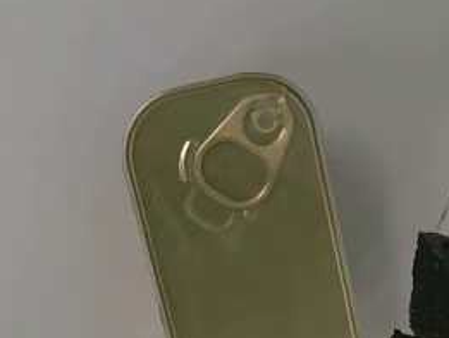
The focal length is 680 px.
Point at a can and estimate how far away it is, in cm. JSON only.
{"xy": [260, 283], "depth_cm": 20.1}
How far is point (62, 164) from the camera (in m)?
0.240
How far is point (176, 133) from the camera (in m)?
0.191
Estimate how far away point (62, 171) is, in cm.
24.1
